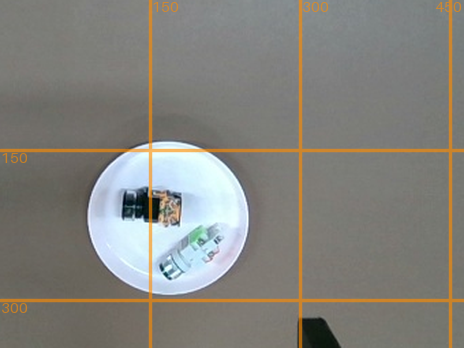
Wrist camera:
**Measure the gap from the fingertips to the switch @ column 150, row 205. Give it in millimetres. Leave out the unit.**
434

